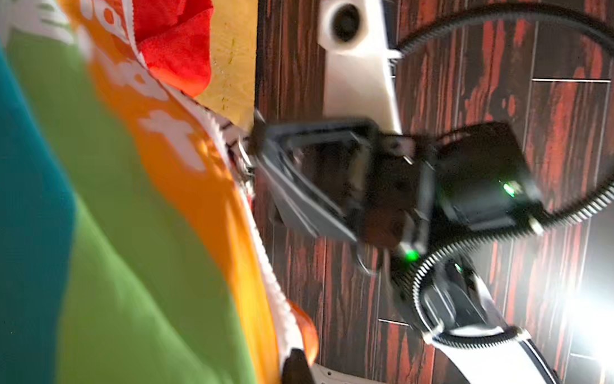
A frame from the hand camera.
Please tell me the depth of the surface at 476,379 as seen from the camera.
Answer:
14.2 inches
Find the depth of the surface at 566,255.
Answer:
28.3 inches
What depth does the camera see the surface at 426,150 at?
Answer:
8.5 inches
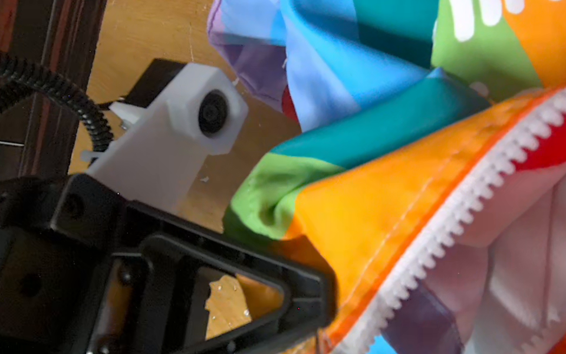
Please tell me the depth of the surface at 241,41 as seen from the camera.
Answer:
9.0 inches
Find the depth of the surface at 559,334.
Answer:
4.5 inches
What depth does the camera see the surface at 292,288 at?
Answer:
4.4 inches
